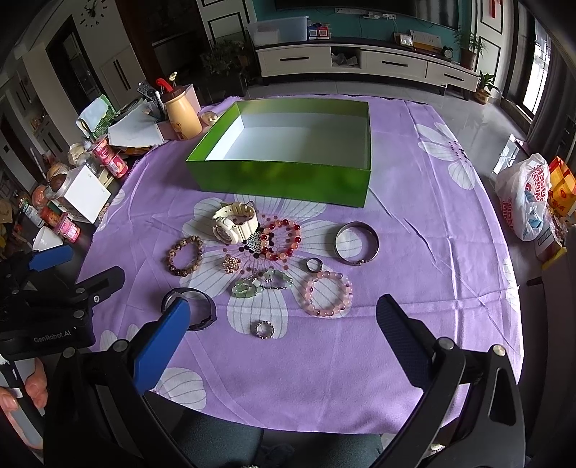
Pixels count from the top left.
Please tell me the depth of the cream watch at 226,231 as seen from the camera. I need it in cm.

27.7 centimeters

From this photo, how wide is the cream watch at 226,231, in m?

0.063 meters

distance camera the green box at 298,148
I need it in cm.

39.2 centimeters

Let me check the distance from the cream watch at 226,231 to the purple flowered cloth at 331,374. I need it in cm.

21.2 centimeters

